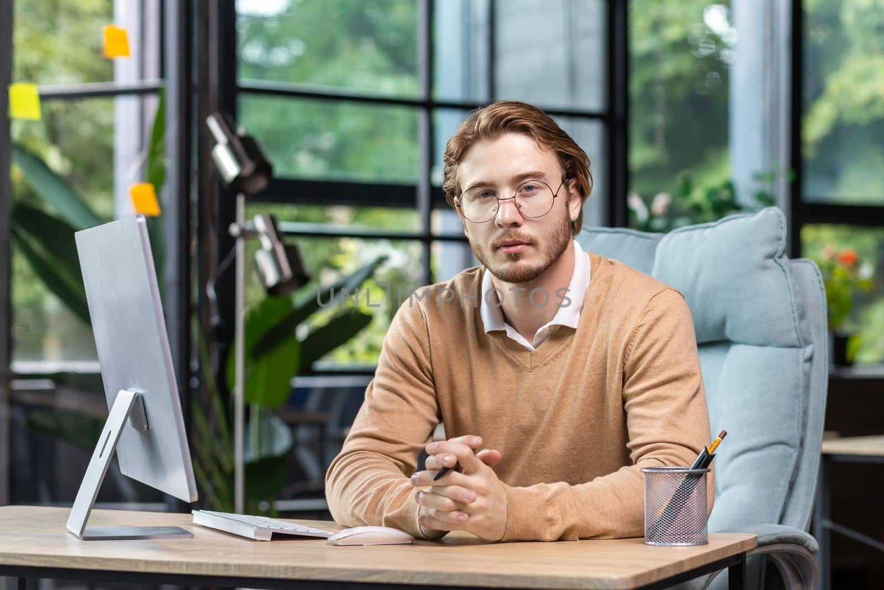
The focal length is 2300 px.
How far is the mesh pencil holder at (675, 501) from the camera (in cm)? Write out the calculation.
Opposite edges: (675, 467), (675, 545)
Real span ~ 9.8 cm
Apparent span = 545 - 467 = 78 px
Distance from the camera = focal length * real span / apparent span = 2300 * 9.8 / 78 = 289.0 cm
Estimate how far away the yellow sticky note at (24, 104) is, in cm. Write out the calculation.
Opposite edges: (24, 82), (24, 120)
Real span ~ 7.1 cm
Apparent span = 120 - 82 = 38 px
Distance from the camera = focal length * real span / apparent span = 2300 * 7.1 / 38 = 429.7 cm
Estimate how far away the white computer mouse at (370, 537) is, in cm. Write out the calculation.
Opposite edges: (328, 537), (413, 537)
Real span ~ 10.8 cm
Apparent span = 413 - 328 = 85 px
Distance from the camera = focal length * real span / apparent span = 2300 * 10.8 / 85 = 292.2 cm
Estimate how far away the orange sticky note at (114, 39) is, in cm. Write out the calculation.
Opposite edges: (112, 24), (112, 58)
Real span ~ 7.0 cm
Apparent span = 58 - 24 = 34 px
Distance from the camera = focal length * real span / apparent span = 2300 * 7.0 / 34 = 473.5 cm
